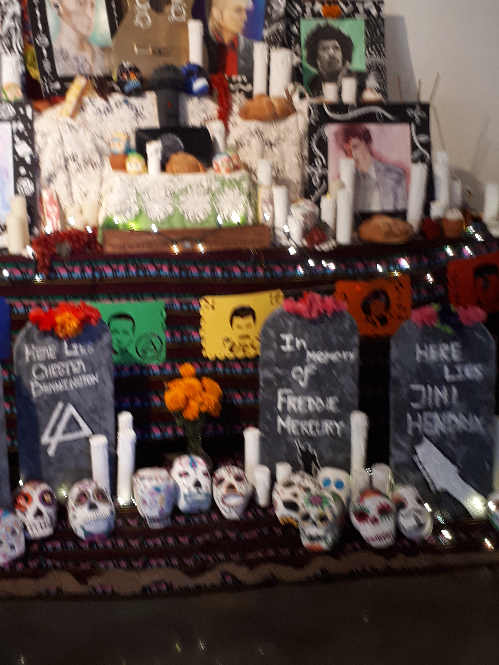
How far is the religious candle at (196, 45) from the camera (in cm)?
335.6
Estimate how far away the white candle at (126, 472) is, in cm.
290.0
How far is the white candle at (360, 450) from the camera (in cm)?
261.5
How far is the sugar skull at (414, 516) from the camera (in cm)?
244.8
